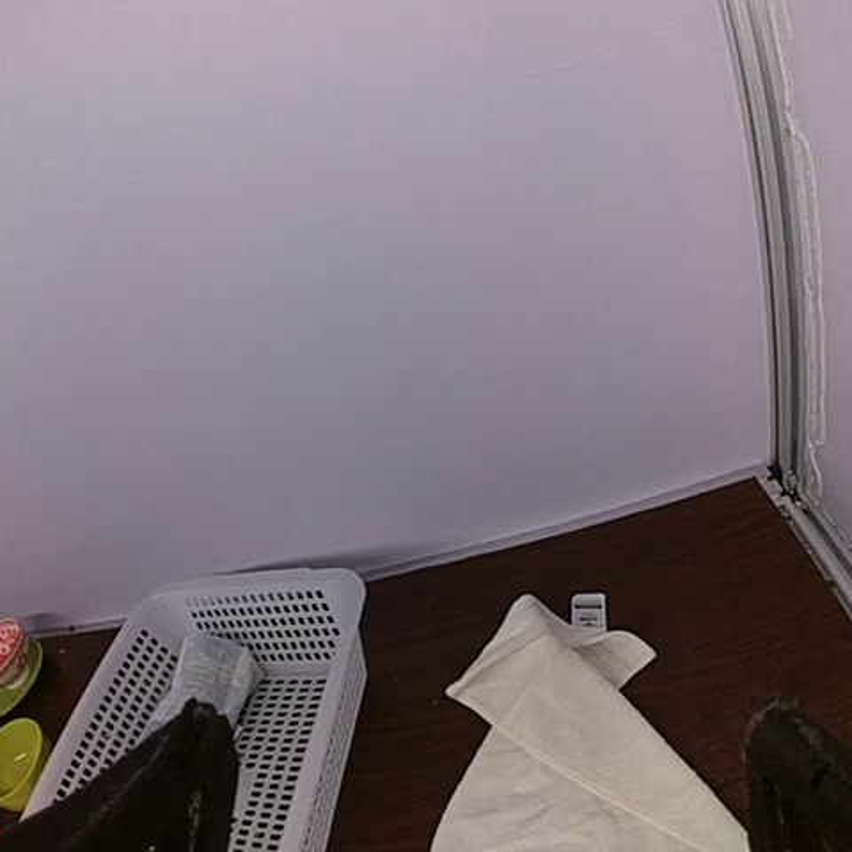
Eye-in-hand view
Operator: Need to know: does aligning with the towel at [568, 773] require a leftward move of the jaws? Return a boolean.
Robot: False
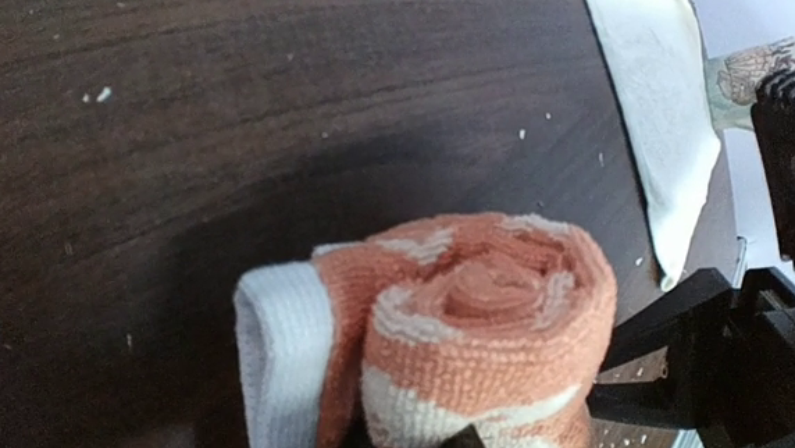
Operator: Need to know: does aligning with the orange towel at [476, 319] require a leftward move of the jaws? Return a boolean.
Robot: False
